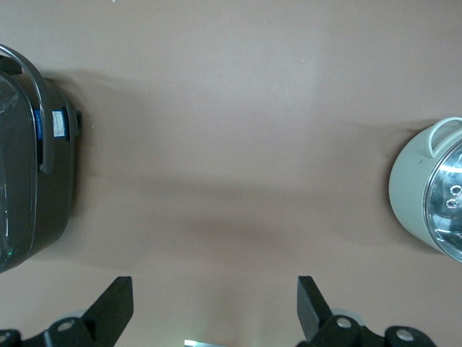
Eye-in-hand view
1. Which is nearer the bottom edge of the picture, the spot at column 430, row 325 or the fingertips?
The spot at column 430, row 325 is closer to the bottom edge than the fingertips.
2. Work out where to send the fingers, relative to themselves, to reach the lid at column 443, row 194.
34.2cm to the right, 0.9cm up and 27.6cm forward in the hand's frame.
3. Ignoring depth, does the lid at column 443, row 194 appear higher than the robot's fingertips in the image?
Yes.
